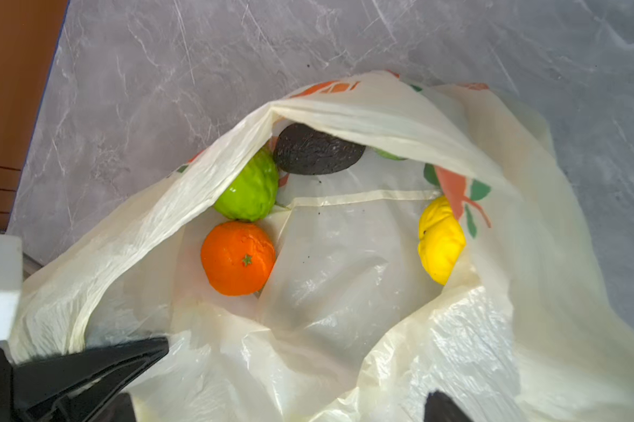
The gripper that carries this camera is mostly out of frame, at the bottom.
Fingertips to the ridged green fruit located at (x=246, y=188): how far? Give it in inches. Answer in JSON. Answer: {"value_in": 9.8}
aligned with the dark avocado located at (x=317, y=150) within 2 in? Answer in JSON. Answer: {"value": true}
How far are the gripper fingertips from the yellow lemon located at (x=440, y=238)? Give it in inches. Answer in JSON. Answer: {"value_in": 8.4}
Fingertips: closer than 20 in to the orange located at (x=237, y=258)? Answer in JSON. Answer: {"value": true}
